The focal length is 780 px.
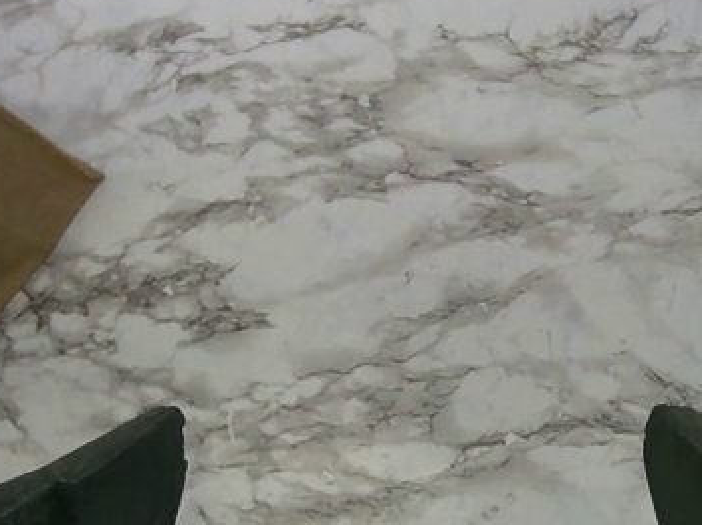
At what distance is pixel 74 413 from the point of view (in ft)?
1.94

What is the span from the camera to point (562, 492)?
45.7cm

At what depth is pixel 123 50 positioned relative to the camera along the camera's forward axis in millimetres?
709

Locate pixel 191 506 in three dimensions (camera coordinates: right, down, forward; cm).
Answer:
(-10.7, 16.5, 53.4)

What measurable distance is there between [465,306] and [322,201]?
5.48 inches

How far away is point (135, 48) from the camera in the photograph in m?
0.71

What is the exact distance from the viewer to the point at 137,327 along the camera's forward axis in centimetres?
60.0

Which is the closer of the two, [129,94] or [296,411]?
[296,411]

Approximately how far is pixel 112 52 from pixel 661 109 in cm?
46.2

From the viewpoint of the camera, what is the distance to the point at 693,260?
483mm

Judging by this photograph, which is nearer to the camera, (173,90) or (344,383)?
(344,383)

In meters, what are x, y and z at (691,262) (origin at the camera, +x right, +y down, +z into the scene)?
(0.220, -0.001, 0.483)

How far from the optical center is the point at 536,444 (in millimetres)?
473

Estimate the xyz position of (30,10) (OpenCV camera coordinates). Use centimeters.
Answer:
(-28.7, -22.6, 76.5)

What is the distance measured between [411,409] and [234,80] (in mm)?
314

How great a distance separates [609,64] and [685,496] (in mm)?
491

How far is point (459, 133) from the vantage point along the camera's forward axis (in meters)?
0.57

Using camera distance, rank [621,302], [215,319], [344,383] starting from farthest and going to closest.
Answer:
[215,319] → [344,383] → [621,302]

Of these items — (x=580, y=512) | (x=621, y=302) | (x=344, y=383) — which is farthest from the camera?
(x=344, y=383)

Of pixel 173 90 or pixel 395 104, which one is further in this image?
pixel 173 90

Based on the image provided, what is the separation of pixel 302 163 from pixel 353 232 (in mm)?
75

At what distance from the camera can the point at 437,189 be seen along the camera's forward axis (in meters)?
0.56

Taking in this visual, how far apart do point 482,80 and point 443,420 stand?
25.6 centimetres
